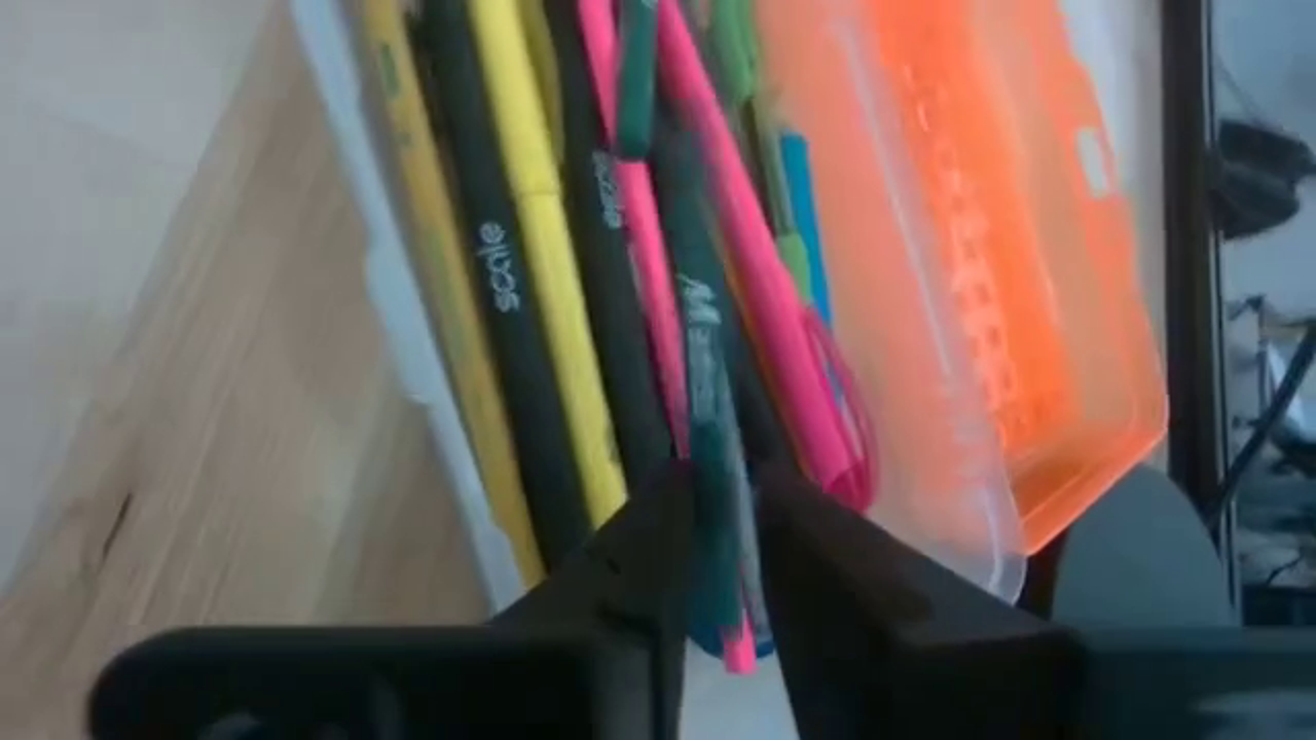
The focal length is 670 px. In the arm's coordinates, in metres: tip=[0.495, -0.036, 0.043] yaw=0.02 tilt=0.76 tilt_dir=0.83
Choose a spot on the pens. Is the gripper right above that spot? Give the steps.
Pens: pixel (547, 284)
Where the gripper would land: (574, 487)
Offset right in the image ≈ -0.017 m
Offset up in the image ≈ 0.040 m
Image right, in the arm's axes = (cos(yaw), sin(yaw)) = (cos(0.02), sin(0.02)) = (1.000, 0.020)
Image up, in the arm's axes = (-sin(yaw), cos(yaw)) = (-0.020, 1.000)
Move = offset right × image right + offset up × image up = -0.017 × (1.000, 0.020) + 0.040 × (-0.020, 1.000) = (-0.018, 0.040) m
New position = tip + move = (0.495, -0.036) + (-0.018, 0.040) = (0.477, 0.004) m
Length of the move = √((-0.018)² + 0.040²) = 0.044 m
Lined up (within 0.02 m)? 0.044 ≥ 0.02, so no
